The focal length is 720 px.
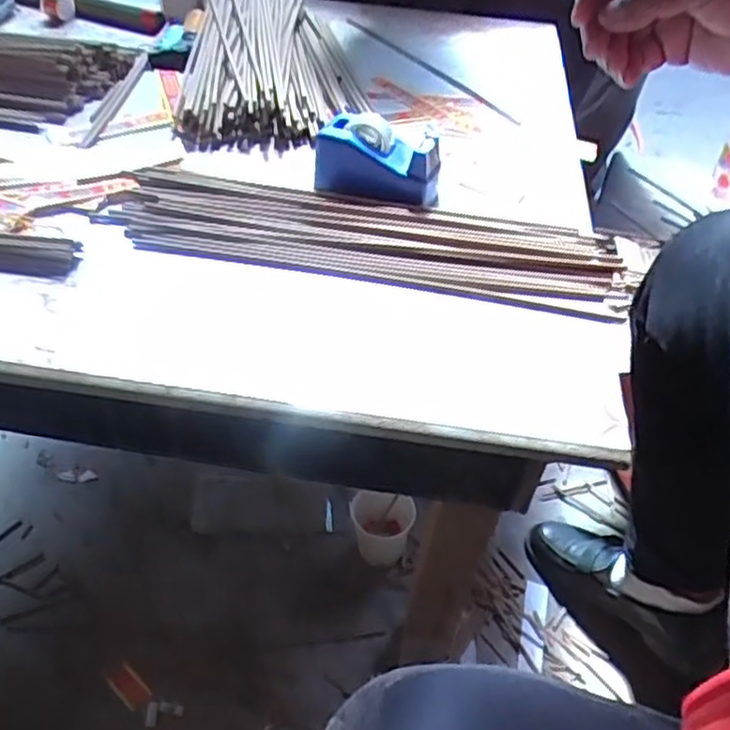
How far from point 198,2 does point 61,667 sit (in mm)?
777

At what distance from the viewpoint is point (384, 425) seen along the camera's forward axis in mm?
419

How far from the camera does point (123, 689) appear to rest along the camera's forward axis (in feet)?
2.327

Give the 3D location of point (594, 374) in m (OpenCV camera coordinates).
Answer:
(0.231, 0.010, 0.725)

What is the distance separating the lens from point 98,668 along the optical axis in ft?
2.345

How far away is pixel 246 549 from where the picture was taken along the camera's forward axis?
85.2cm

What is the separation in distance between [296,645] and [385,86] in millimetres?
606

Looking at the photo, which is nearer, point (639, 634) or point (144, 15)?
point (639, 634)

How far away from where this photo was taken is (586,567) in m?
0.797

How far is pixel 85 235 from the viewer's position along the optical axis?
1.779ft

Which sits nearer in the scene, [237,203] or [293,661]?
[237,203]

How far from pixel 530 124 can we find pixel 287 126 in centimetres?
60.9

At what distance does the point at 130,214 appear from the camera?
556 millimetres

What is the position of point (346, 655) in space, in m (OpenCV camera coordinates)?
(-0.019, 0.308, 0.764)

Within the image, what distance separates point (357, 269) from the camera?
20.72 inches

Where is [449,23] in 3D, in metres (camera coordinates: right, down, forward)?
(0.116, -0.464, 0.981)

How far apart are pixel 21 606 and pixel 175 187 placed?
50.5cm

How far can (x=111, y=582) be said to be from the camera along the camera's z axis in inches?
31.02

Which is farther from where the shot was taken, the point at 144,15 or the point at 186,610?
the point at 144,15

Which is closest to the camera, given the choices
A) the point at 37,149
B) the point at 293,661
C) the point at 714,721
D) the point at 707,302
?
the point at 714,721

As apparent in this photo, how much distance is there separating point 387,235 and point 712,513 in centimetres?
41.8

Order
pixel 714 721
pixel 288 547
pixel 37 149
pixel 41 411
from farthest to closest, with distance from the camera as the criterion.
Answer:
pixel 288 547 > pixel 37 149 > pixel 41 411 > pixel 714 721

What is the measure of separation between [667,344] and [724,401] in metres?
0.064
